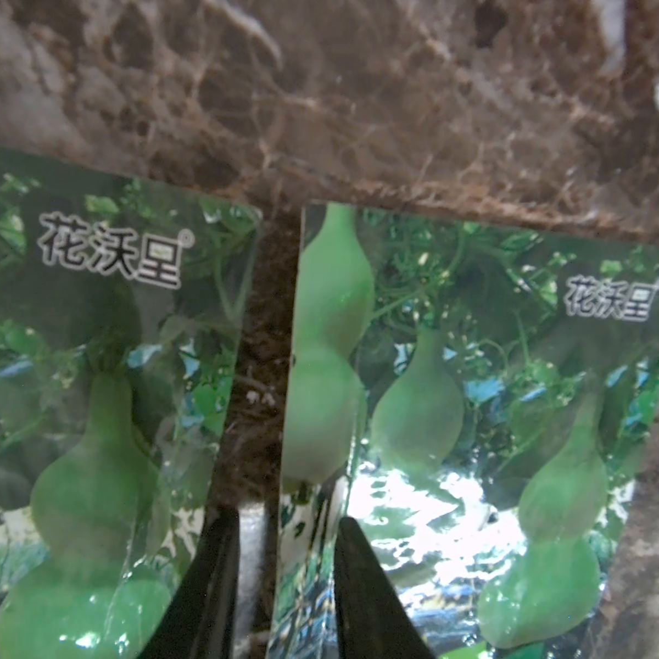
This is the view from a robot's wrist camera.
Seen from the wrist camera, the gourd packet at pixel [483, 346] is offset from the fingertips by 2.0 inches to the right.
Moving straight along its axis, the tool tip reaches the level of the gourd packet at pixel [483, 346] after 0.8 inches.
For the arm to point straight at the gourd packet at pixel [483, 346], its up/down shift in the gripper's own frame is 1.6 inches up.
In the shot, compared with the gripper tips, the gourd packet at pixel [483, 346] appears higher.
